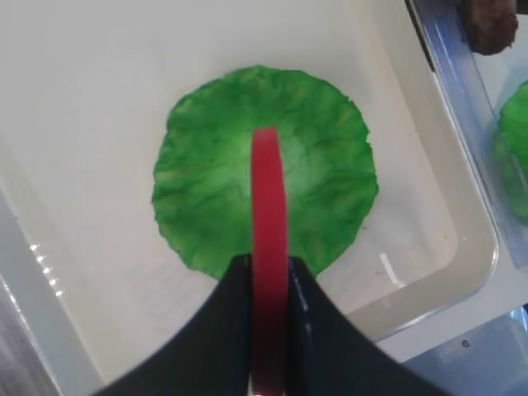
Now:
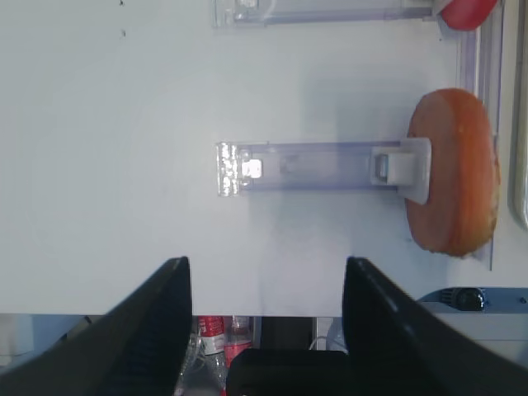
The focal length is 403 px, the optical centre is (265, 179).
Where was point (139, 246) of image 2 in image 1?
out of view
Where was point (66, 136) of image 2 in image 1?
out of view
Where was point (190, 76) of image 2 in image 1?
out of view
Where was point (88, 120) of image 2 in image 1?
out of view
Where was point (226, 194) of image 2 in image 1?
out of view
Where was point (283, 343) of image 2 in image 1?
out of view
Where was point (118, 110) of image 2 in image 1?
out of view
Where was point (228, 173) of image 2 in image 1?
out of view
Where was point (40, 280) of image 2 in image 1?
out of view
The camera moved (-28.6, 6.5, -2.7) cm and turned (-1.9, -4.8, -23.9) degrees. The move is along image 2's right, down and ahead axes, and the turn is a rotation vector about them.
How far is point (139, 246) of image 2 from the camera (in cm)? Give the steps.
Same point in image 1: out of view, so can't triangulate
Depth ≈ 30.2 cm
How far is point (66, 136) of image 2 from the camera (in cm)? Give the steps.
Same point in image 1: out of view, so can't triangulate
Depth ≈ 29.5 cm
